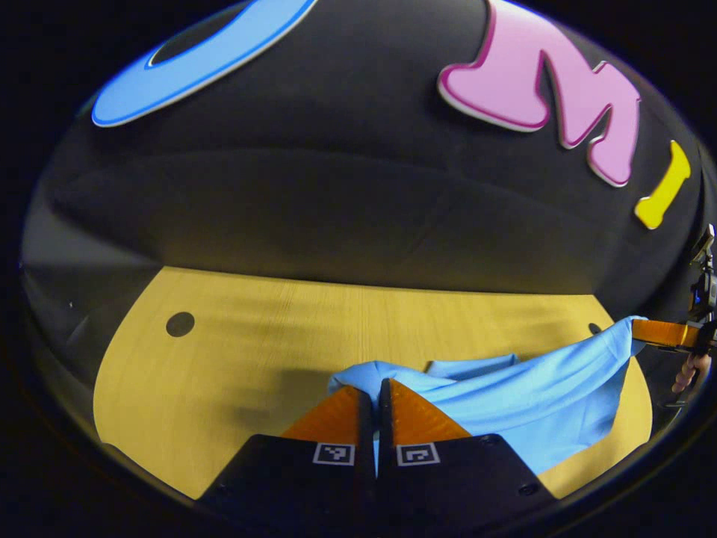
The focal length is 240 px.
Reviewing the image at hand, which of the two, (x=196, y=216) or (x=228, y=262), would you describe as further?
(x=228, y=262)

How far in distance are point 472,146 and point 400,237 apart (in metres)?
0.144

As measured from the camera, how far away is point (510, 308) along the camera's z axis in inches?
15.28

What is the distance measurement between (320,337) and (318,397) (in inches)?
3.86

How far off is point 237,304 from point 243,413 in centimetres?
19.5

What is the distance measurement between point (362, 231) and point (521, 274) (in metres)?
0.288

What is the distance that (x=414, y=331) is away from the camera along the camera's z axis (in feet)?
1.109

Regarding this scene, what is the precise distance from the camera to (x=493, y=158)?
0.565 ft

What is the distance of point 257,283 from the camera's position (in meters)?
0.383

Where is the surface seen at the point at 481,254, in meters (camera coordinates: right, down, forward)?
(0.168, -0.024, 0.297)

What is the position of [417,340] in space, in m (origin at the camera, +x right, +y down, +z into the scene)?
(0.085, 0.118, 0.325)

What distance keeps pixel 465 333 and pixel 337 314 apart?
205 mm

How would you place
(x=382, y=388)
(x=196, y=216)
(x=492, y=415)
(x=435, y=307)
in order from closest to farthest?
(x=382, y=388)
(x=492, y=415)
(x=196, y=216)
(x=435, y=307)

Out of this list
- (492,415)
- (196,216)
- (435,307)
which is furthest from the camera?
(435,307)

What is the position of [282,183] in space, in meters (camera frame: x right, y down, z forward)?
(-0.073, -0.092, 0.206)

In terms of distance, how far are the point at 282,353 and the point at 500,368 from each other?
0.313 metres

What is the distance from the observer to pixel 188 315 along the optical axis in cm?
30.9

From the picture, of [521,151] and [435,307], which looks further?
[435,307]

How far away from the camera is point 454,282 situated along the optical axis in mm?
366

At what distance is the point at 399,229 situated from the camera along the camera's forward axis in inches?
10.32

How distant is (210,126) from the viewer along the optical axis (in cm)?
14.0

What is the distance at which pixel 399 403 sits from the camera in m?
0.098
